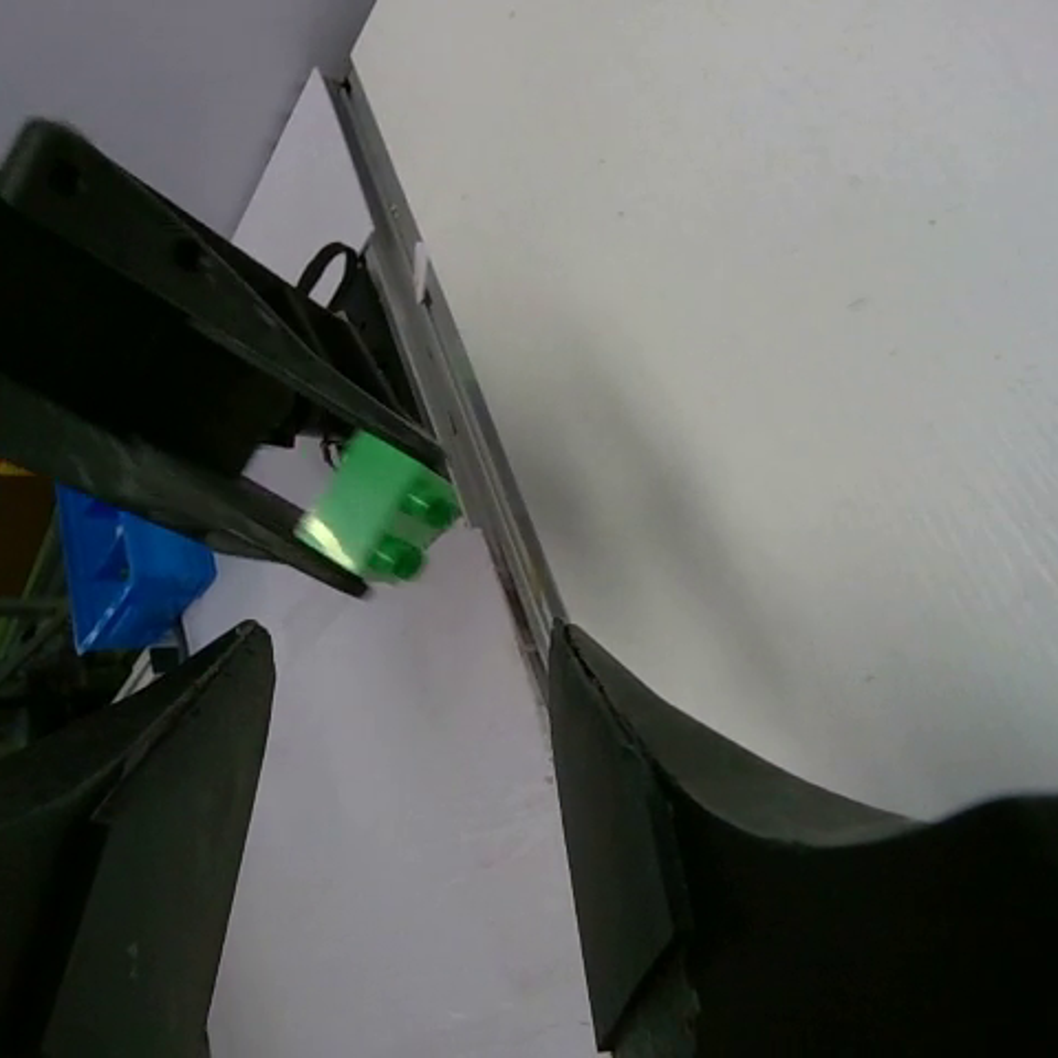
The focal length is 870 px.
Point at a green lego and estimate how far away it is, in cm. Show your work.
Pixel: (386, 505)
Endpoints: (349, 567), (415, 461)
Size in the image = √((415 − 349)² + (567 − 461)²) = 125 px
Actual size ≈ 3.1 cm
Depth = focal length × actual size / size in the image = 870 × 3.1 / 125 = 21.6 cm
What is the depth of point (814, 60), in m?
0.35
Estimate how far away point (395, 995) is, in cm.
58.0
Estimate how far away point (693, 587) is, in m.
0.39
